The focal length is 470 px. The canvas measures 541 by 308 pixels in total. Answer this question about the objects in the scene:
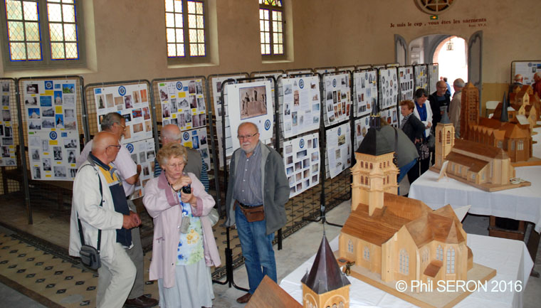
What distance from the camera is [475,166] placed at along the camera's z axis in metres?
4.73

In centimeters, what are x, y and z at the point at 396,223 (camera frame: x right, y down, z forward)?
(72, 40, 269)

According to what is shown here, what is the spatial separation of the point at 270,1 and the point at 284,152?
10.9 metres

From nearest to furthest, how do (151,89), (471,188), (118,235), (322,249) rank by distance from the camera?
(322,249) → (118,235) → (471,188) → (151,89)

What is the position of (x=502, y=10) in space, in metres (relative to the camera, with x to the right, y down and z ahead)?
(6.56, -4.06, 13.29)

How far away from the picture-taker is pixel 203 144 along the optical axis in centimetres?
627

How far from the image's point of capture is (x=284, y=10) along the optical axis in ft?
51.4

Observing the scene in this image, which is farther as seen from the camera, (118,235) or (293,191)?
(293,191)

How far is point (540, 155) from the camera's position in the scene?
586 centimetres

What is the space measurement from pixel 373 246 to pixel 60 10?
349 inches

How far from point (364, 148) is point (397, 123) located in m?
5.75

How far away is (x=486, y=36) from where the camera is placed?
44.8 feet

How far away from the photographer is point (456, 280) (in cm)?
261

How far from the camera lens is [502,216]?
452 cm

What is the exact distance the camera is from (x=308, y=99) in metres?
5.48

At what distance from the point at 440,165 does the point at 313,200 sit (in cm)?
241

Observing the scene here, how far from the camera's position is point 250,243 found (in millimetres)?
4180

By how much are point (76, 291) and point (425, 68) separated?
353 inches

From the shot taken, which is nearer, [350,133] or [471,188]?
[471,188]

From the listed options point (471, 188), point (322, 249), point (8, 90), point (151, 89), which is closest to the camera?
point (322, 249)

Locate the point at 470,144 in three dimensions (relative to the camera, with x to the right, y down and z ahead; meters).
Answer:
(2.09, -0.10, 4.93)

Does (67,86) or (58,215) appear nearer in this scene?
(67,86)

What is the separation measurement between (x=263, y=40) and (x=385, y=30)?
154 inches
